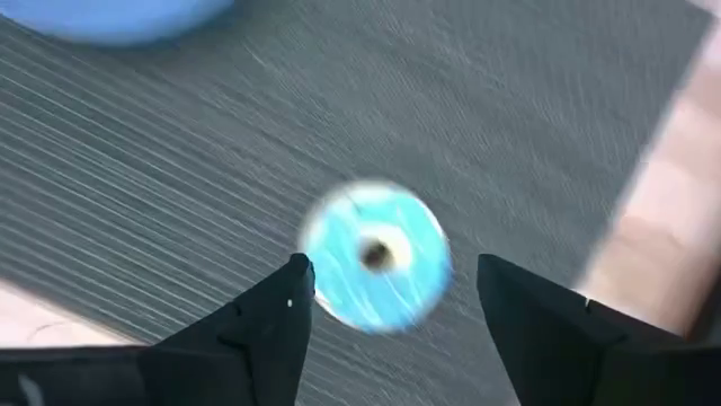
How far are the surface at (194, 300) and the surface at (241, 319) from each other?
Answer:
Approximately 18.3 cm
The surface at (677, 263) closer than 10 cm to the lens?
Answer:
No
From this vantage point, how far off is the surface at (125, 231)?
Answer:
Approximately 22.4 cm
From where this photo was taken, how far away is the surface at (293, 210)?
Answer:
Approximately 22.9 cm
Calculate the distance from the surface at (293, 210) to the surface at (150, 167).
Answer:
Approximately 9.0 cm
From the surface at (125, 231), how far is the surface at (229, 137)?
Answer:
Approximately 8.6 cm
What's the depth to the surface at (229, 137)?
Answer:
Approximately 22.4 cm
